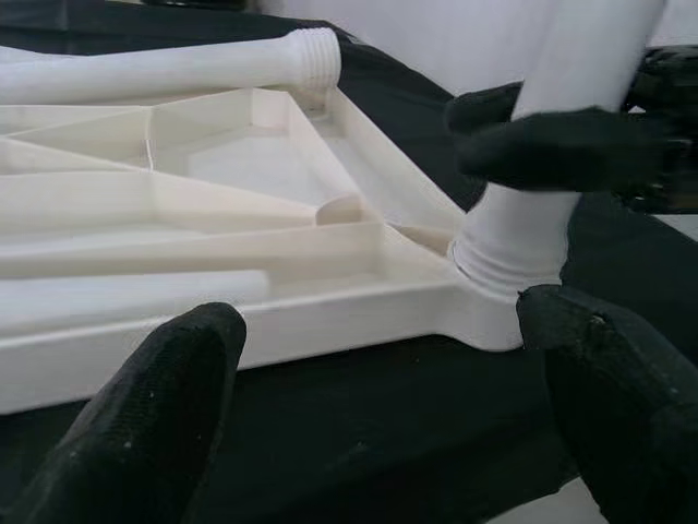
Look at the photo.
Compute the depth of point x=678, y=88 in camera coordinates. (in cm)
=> Maybe 15.2 centimeters.
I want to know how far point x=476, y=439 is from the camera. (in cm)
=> Maybe 18.1 centimeters.
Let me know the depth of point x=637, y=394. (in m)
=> 0.063 meters from the camera.
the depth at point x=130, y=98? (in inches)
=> Maybe 13.5 inches.
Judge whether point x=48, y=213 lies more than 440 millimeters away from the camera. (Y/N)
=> N
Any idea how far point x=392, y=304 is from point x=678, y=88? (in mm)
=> They're about 132 millimeters apart.
